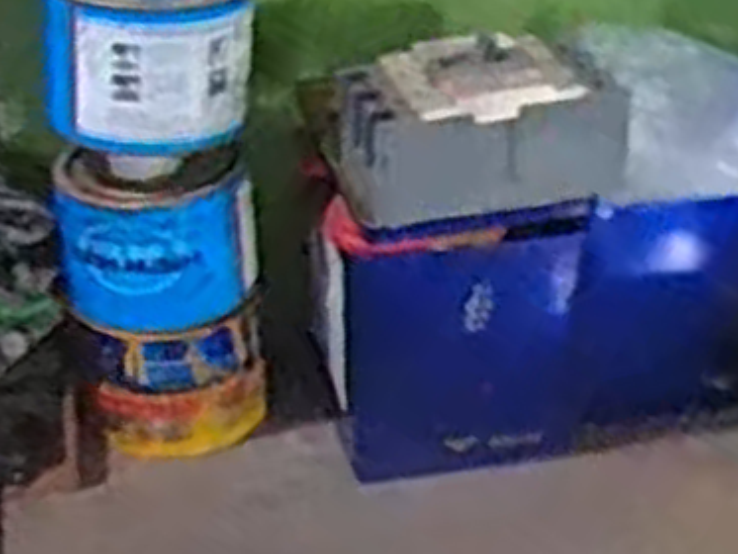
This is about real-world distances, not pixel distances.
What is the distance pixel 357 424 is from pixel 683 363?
20.3 cm

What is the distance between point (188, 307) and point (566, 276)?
206mm

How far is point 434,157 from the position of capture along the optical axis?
0.73 meters

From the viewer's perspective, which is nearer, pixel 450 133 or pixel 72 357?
pixel 450 133

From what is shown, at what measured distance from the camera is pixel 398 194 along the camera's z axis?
73.4cm

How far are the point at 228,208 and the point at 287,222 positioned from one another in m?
0.12

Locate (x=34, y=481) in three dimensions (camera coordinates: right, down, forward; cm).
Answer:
(-18.3, 11.2, 81.0)

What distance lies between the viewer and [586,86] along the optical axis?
744 millimetres

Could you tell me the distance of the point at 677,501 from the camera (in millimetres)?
771

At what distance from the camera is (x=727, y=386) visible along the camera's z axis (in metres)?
0.90

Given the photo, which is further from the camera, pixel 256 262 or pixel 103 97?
pixel 256 262

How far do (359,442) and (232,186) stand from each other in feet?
0.51

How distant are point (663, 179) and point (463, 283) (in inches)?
5.16

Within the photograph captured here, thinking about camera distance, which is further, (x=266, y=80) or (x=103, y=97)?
(x=266, y=80)

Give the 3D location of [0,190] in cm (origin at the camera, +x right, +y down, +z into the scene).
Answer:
(-20.2, -4.7, 81.3)

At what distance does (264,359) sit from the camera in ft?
2.84

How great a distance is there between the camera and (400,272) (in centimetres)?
78.1

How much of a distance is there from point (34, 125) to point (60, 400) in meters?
0.15

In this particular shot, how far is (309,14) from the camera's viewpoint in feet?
2.90

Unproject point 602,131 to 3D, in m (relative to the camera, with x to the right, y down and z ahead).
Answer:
(0.118, -0.074, 0.762)

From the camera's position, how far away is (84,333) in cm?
80.8
